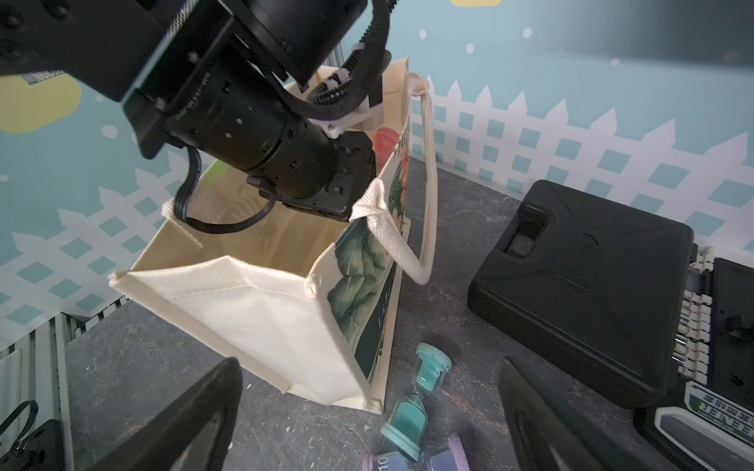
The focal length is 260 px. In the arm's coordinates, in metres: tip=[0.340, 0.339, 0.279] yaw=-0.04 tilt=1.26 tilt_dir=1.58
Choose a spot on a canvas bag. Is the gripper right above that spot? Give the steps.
Canvas bag: pixel (284, 291)
Where the gripper would land: (408, 469)
Error right in the picture ≈ -0.052 m
Error up in the picture ≈ 0.049 m
Picture right, in the arm's axes = (cos(yaw), sin(yaw)) = (cos(-0.04), sin(-0.04)) = (0.999, -0.040)
Picture up, in the arm's axes = (-sin(yaw), cos(yaw)) = (0.040, 0.999)
Move = error right × picture right + error up × picture up = -0.052 × (0.999, -0.040) + 0.049 × (0.040, 0.999) = (-0.050, 0.051) m
Goal = tip + move = (0.340, 0.339) + (-0.050, 0.051) = (0.290, 0.390) m
Distance to move = √((-0.050)² + 0.051²) = 0.071 m
Lined up (within 0.02 m)? 0.071 ≥ 0.02, so no
